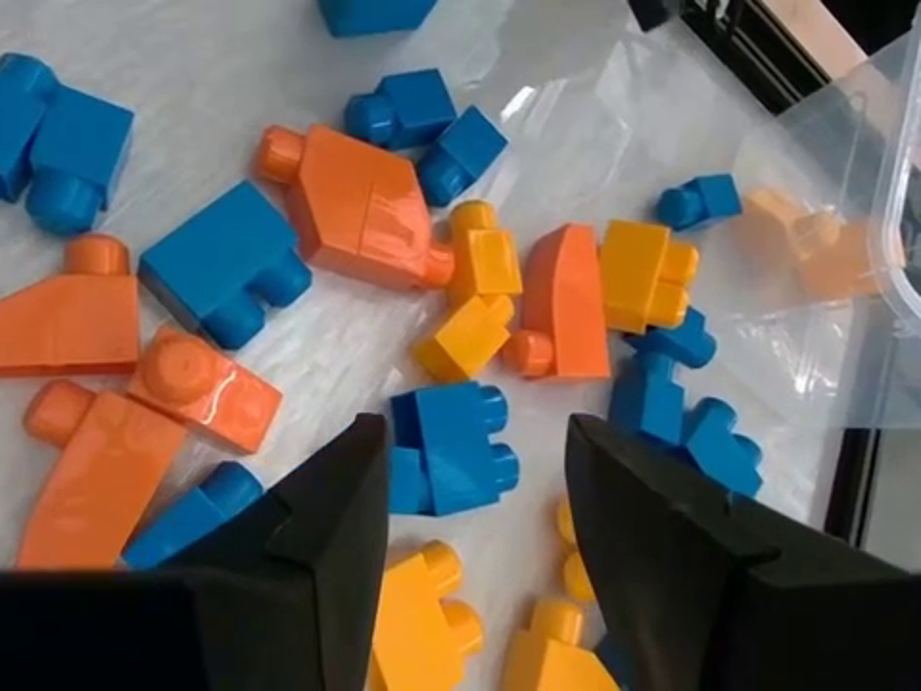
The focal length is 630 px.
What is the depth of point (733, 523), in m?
0.068
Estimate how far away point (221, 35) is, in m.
0.342
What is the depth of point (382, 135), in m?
0.344
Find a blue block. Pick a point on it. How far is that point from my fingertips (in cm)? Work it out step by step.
Where the fingertips would meet: at (475, 452), depth: about 10.9 cm
Blue block: at (448, 452), depth: about 31.4 cm
Ahead = object depth - fingertip depth = 31.4 - 10.9 = 20.5 cm
Right of the fingertips: about 0.6 cm
Down from the fingertips: about 3.5 cm
Distance = sqrt(ahead^2 + right^2 + down^2) = sqrt(20.5^2 + 0.6^2 + 3.5^2) = 20.8 cm
